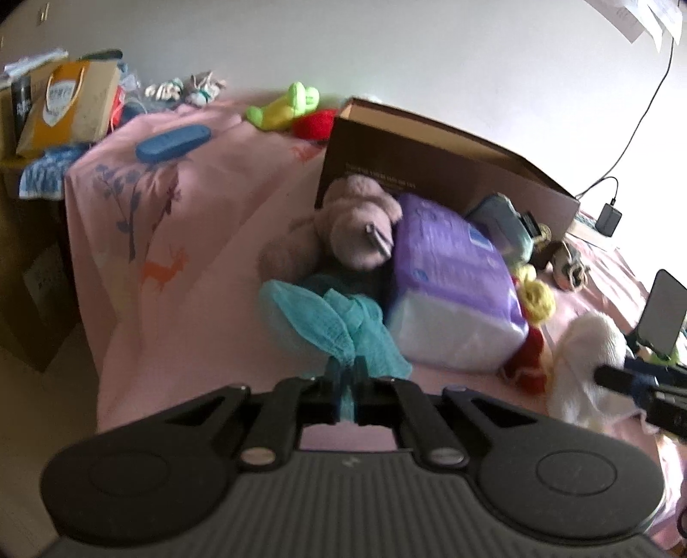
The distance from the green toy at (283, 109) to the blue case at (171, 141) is 24 cm.
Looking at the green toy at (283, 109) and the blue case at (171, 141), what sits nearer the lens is the blue case.
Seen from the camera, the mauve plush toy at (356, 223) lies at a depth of 20 cm.
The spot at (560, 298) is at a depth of 34 cm.
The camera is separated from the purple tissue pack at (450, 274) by 20 cm.
